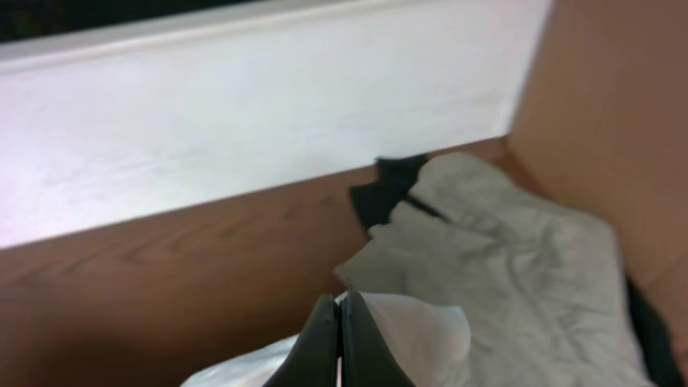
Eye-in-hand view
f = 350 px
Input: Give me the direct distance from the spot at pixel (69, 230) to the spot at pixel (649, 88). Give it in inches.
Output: ~42.1 inches
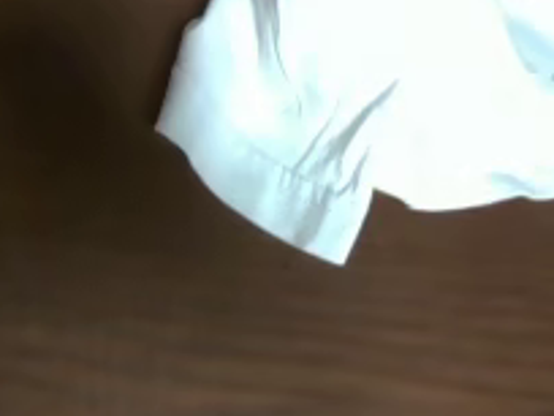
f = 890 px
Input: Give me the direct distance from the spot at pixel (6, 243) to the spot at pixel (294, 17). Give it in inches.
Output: ~4.7 inches
